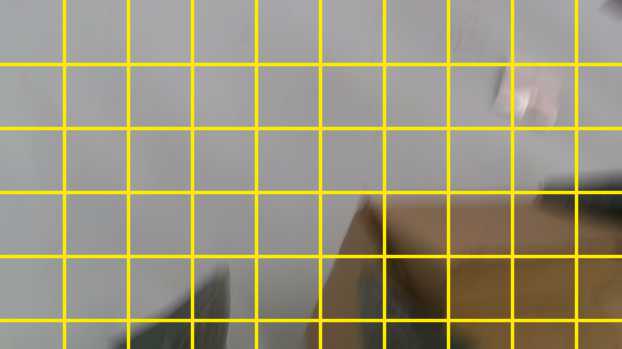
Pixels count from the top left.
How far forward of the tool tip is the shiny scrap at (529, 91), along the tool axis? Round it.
25 centimeters ahead.
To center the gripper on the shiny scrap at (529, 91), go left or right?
Confirmed: right.
